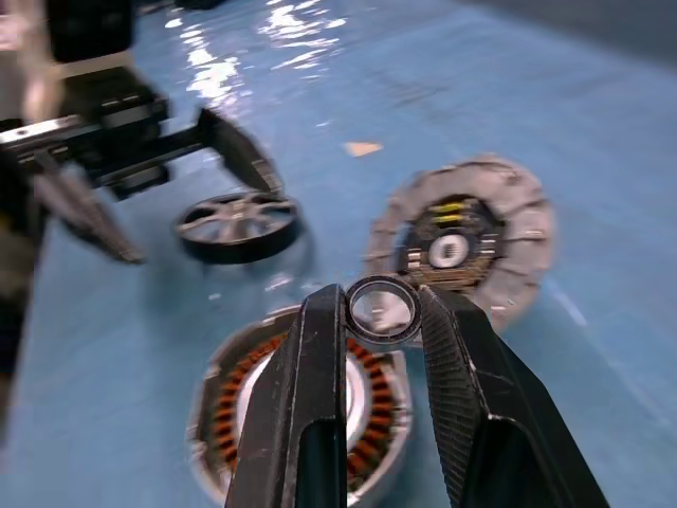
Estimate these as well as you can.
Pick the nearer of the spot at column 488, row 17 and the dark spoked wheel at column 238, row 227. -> the dark spoked wheel at column 238, row 227
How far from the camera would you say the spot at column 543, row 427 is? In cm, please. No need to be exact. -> 6 centimeters
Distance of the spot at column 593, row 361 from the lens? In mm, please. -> 193 millimeters
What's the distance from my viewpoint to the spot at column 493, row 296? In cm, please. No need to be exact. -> 17 centimeters
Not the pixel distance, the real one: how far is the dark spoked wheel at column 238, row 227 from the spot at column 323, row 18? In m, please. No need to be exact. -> 0.50 meters
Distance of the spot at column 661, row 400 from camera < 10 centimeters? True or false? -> false
